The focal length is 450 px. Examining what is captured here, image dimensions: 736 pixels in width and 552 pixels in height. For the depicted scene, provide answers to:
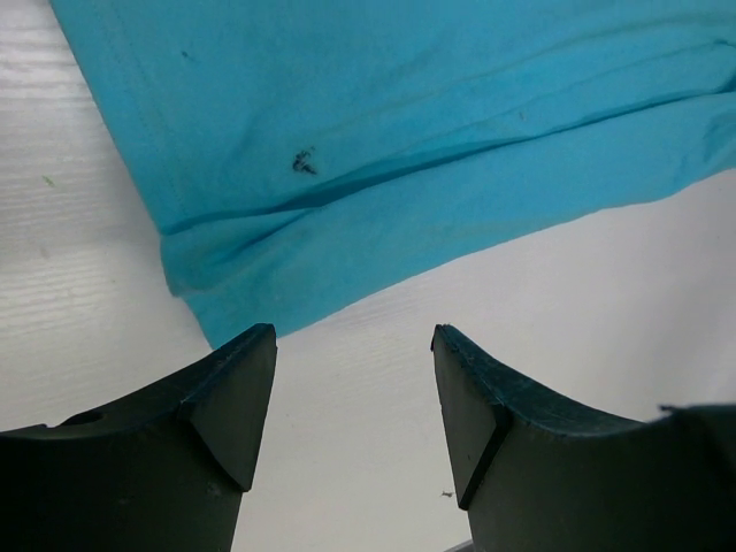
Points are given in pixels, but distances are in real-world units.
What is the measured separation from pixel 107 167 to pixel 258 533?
235mm

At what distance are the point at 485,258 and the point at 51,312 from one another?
0.218 metres

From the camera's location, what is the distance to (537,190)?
24.2cm

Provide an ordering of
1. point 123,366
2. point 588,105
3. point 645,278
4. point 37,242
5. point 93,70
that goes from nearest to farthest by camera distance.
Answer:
point 93,70 → point 37,242 → point 123,366 → point 588,105 → point 645,278

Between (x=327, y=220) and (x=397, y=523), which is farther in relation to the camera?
(x=397, y=523)

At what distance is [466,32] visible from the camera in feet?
0.648

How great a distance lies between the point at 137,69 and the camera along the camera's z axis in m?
0.158

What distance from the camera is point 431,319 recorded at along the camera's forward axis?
0.269 metres

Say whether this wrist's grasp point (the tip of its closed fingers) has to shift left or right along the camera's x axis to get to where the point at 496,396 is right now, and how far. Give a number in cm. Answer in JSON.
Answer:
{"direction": "right", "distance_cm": 2.9}

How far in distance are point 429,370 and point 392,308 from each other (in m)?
0.057

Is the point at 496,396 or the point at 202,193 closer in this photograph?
the point at 496,396

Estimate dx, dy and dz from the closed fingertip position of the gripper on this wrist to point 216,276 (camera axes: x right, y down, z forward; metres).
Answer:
(-0.056, -0.019, 0.030)

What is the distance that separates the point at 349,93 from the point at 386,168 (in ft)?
0.126

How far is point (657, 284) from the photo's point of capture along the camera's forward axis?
344mm

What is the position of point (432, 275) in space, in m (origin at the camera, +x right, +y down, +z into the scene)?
(0.035, -0.004, 0.256)

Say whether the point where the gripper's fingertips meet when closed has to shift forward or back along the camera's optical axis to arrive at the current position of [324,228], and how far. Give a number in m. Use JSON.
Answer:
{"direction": "forward", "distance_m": 0.046}

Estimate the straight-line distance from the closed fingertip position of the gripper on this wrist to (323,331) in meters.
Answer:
0.096

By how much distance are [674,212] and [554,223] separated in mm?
124

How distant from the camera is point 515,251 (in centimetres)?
27.3

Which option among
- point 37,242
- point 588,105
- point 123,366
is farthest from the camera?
point 588,105

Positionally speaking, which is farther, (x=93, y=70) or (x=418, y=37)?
(x=418, y=37)

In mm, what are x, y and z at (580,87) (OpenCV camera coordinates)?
(110, -103, 235)

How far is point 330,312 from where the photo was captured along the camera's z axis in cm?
22.2

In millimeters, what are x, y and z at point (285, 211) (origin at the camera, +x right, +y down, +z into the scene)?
(-37, -31, 197)

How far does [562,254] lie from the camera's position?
0.953ft

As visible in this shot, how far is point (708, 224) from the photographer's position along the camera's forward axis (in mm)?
339

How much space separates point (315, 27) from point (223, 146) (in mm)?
60
